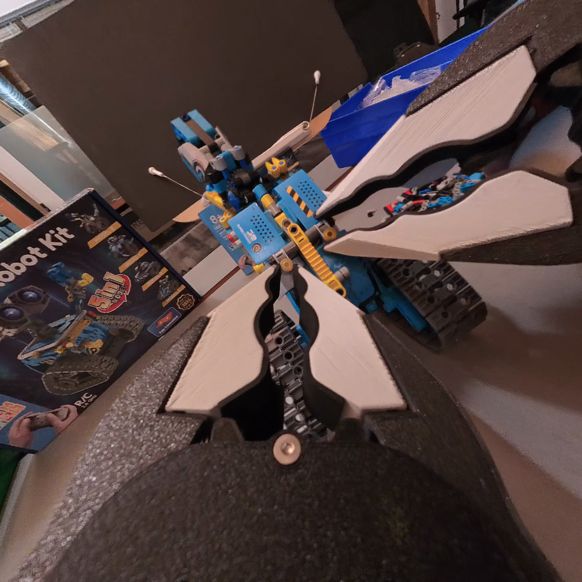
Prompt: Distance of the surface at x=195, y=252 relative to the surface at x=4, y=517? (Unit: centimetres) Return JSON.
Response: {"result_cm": 284.9}

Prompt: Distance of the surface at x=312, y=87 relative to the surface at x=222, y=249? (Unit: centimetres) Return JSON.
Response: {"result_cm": 35.8}

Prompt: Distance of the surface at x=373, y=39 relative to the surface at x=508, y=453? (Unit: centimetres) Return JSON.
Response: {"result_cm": 156.0}

